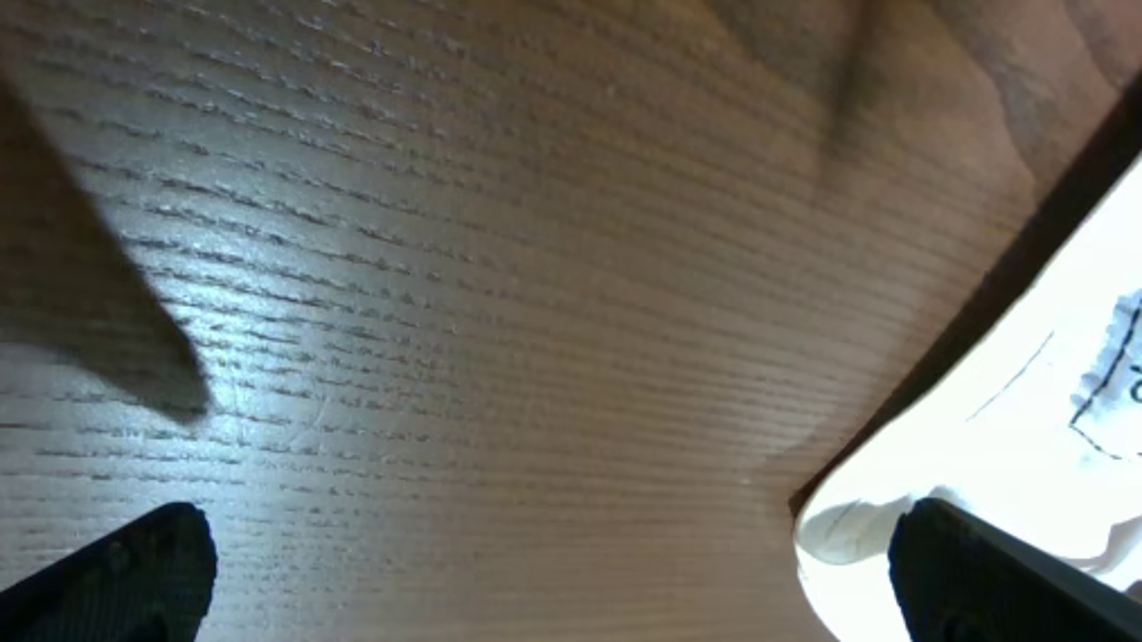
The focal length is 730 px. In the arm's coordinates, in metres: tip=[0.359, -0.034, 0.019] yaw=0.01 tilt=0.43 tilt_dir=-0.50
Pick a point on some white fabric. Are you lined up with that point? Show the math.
White fabric: at (1086, 435)
Going straight down, the gripper lands at: (477, 378)
Offset right in the picture ≈ 0.132 m
Offset up in the picture ≈ -0.041 m
Picture right, in the arm's axes = (cos(yaw), sin(yaw)) = (cos(0.01), sin(0.01)) = (1.000, 0.010)
Picture up, in the arm's axes = (-sin(yaw), cos(yaw)) = (-0.010, 1.000)
Move = offset right * picture right + offset up * picture up = 0.132 * (1.000, 0.010) + (-0.041) * (-0.010, 1.000) = (0.132, -0.040) m
Goal = tip + move = (0.359, -0.034) + (0.132, -0.040) = (0.491, -0.074) m
Distance to move = sqrt(0.132^2 + (-0.040)^2) = 0.138 m
Lined up (within 0.02 m)? 0.138 >= 0.02, so no
